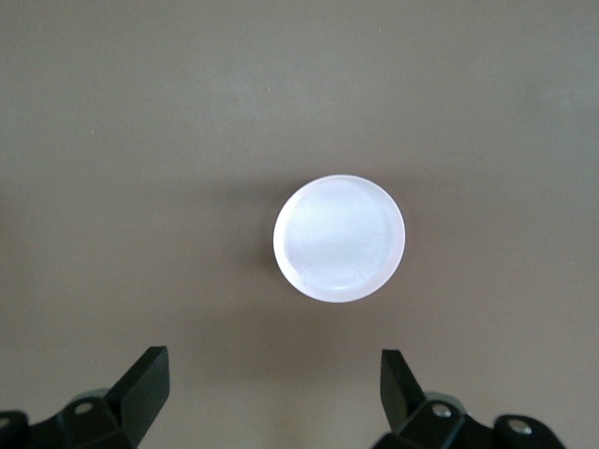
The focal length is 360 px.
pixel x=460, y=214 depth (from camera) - 52.0 cm
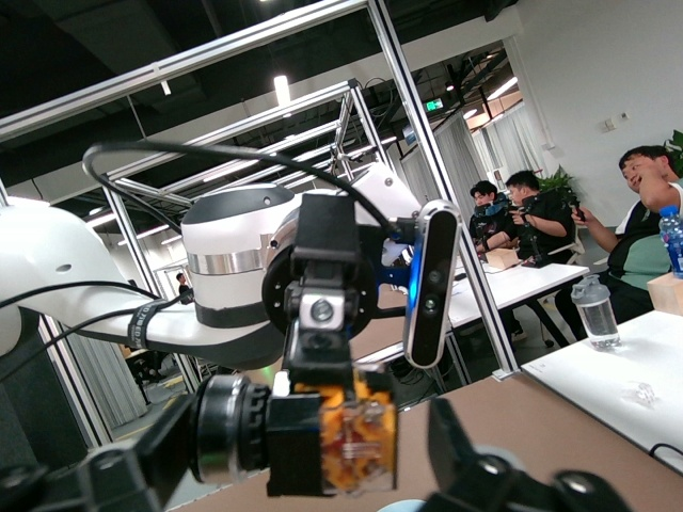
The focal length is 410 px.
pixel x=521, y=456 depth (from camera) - 87.5 cm
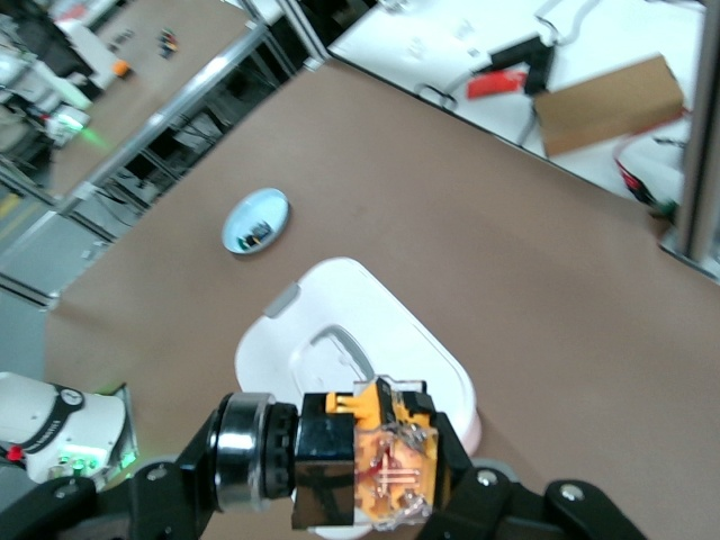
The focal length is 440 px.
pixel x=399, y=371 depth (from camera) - 50.4 cm
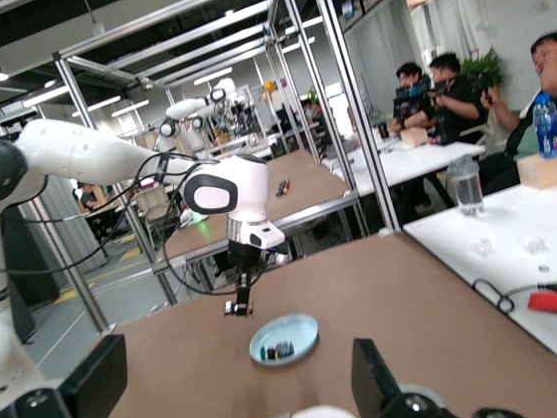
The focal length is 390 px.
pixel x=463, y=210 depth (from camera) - 138.3 cm
